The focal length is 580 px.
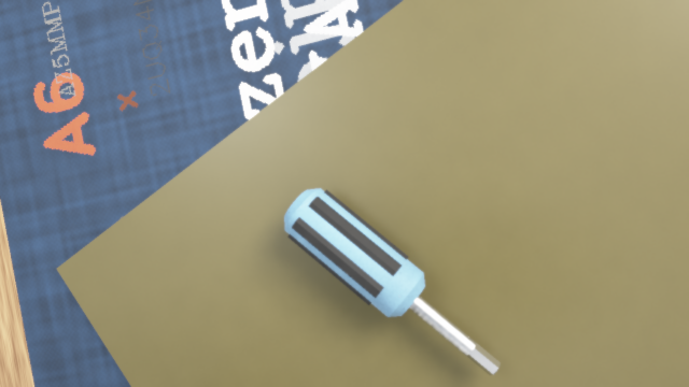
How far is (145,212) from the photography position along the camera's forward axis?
8.51 inches

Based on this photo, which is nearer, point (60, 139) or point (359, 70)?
point (359, 70)

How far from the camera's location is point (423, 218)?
0.199 meters

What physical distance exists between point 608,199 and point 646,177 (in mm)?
13

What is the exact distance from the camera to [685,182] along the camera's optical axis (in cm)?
18.5

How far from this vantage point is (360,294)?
0.618ft

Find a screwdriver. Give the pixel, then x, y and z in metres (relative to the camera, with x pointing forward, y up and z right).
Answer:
(370, 266), at (0.182, -0.023, 0.008)

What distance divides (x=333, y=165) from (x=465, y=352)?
0.251ft

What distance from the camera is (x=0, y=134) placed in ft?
0.751

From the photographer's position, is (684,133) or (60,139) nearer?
(684,133)

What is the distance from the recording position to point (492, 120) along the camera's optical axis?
0.195 metres

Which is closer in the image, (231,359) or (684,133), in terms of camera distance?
(684,133)

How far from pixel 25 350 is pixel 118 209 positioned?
1099 mm

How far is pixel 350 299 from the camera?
203mm

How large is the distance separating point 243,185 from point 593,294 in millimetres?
124

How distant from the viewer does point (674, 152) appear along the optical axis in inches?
7.29

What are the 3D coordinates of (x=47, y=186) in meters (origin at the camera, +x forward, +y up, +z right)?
(0.225, 0.003, -0.115)

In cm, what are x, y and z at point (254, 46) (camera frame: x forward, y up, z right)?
(21.1, 5.3, -3.3)
